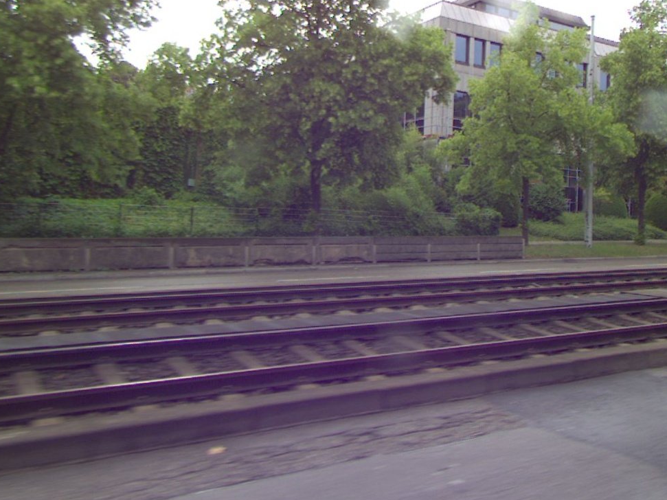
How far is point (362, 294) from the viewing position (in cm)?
1015

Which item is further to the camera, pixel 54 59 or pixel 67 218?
pixel 67 218

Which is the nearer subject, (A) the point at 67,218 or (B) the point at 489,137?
(A) the point at 67,218

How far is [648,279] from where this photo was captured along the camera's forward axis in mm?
13483

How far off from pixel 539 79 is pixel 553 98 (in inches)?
120

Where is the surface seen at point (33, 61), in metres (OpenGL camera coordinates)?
(-6.49, 3.92, -14.56)

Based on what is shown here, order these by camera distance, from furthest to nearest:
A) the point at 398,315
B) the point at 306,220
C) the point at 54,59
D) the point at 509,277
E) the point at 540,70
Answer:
1. the point at 540,70
2. the point at 306,220
3. the point at 54,59
4. the point at 509,277
5. the point at 398,315

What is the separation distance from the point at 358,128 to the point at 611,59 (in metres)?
14.3

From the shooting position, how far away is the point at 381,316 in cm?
864

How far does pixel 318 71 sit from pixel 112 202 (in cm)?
997

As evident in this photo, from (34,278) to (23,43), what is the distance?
5025mm

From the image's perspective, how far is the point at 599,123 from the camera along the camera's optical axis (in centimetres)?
2573

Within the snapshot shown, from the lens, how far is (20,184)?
2619cm

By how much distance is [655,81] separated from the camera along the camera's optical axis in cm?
2976

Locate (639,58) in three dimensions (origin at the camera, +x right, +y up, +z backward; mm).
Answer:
(12690, 7630, -27264)

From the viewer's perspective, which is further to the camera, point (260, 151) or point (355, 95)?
point (260, 151)

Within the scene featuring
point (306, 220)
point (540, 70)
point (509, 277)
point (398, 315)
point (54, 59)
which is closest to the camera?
point (398, 315)

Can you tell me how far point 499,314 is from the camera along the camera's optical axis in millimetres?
8821

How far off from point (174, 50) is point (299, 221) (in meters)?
8.31

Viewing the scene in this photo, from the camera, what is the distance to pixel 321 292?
37.0 feet

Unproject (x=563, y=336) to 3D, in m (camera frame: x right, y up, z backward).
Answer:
(2.48, -0.89, -7.30)

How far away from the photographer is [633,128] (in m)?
28.3

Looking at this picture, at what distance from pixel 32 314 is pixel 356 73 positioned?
1344 centimetres
